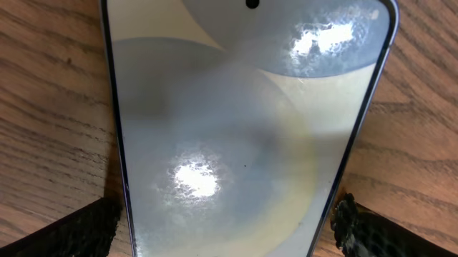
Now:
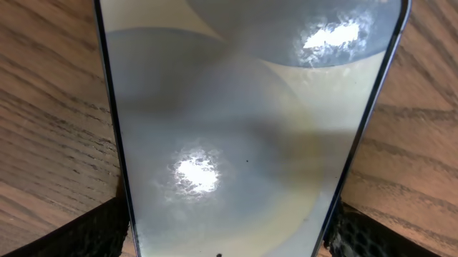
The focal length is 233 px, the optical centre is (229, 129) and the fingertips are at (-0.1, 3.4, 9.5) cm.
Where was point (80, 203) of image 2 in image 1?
[58, 213]
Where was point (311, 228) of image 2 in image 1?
[305, 231]
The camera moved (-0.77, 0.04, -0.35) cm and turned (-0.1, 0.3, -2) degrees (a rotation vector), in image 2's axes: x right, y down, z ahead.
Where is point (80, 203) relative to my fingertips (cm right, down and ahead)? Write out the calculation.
Match in image 1: (58, 213)
Lens distortion: small
Corrected for the turn = (58, 213) rotated by (0.1, -0.3, 2) degrees = (53, 207)
Shift in x = 53 - 80 = -27 px
Pixels from centre = 53 - 229 = -176 px
Depth = (focal length × move right - pixels from centre × move ahead) / shift = (233 × (-0.77) - (-176) × (-0.35)) / (-27) = (-179.41 - 61.6) / (-27) = -241.01 / (-27) = 8.9 cm
Right of the camera = (x - centre x) × depth / focal length = (80 - 229) × 8.9 / 233 = -5.7 cm
Down from the camera = (y - centre y) × depth / focal length = (203 - 129) × 8.9 / 233 = 2.8 cm
From the fingertips = (right, down, depth) - fingertips = (-5.7, 2.8, 8.9) - (-0.1, 3.4, 9.5) = (-5.6, -0.6, -0.6) cm
Would closing now pinch that exact spot? no
